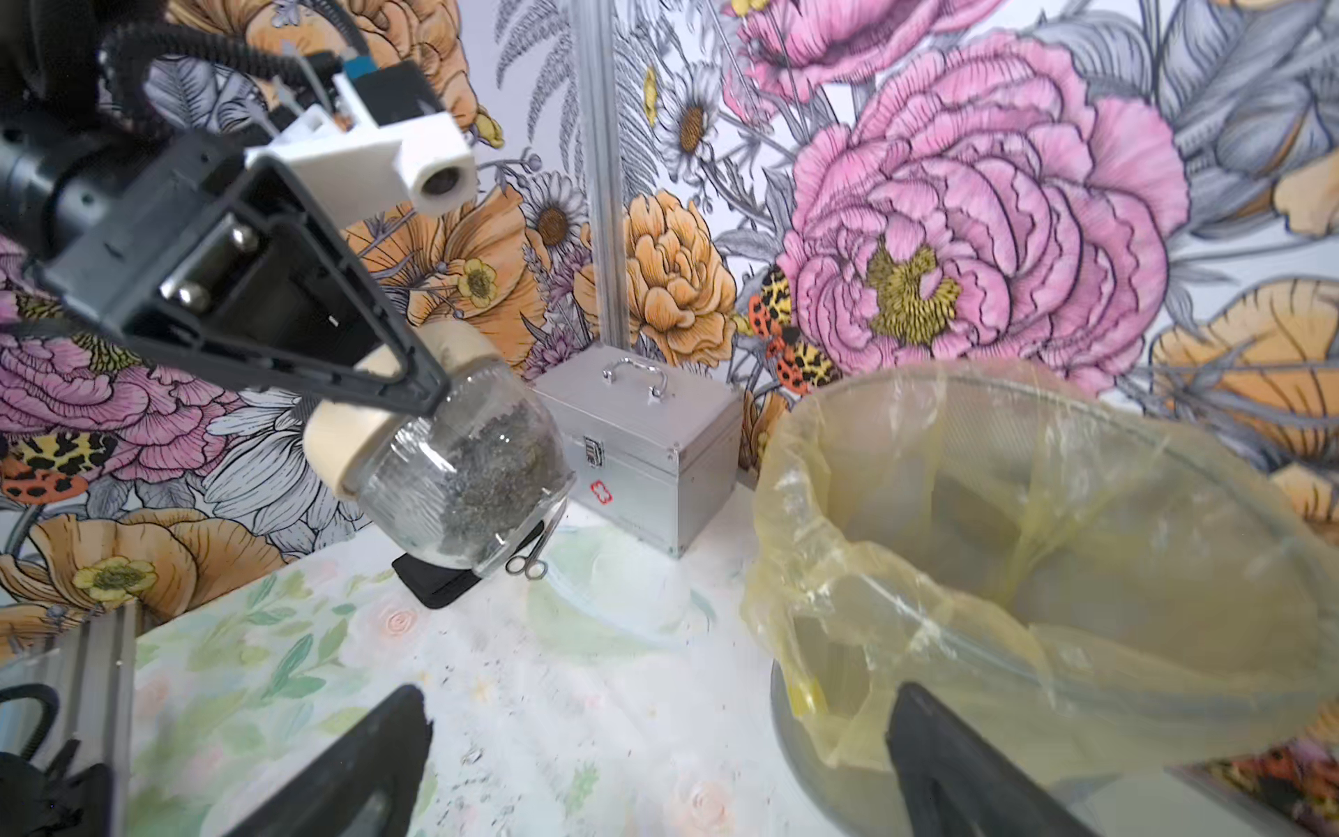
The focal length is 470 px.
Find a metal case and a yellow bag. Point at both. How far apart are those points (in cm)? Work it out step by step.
Metal case: at (648, 420), depth ≈ 55.2 cm
Yellow bag: at (1020, 547), depth ≈ 35.9 cm
Difference in the image plane ≈ 30.5 cm
Depth difference = 55.2 - 35.9 = 19.3 cm
Distance = √(difference in the image plane² + depth difference²) = √(30.5² + 19.3²) = 36.1 cm
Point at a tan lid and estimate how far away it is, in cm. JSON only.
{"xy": [346, 431], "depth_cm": 17.7}
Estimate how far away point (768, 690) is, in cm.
46.6
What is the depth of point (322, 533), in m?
0.659
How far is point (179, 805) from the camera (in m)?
0.391
